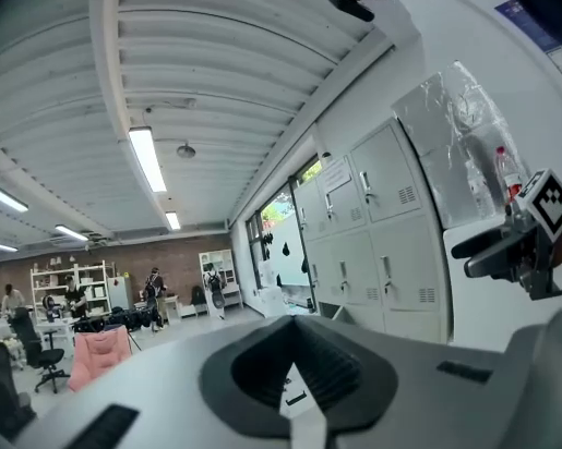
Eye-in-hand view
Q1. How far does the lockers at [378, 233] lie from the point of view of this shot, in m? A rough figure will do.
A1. 0.74 m

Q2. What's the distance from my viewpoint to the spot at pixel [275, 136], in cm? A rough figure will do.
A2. 211 cm

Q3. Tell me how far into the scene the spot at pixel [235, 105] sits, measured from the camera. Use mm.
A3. 1493 mm

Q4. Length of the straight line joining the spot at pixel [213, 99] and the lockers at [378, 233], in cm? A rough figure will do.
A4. 181 cm

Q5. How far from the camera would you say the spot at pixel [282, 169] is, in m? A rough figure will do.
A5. 2.40 m

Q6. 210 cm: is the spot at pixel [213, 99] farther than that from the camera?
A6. no

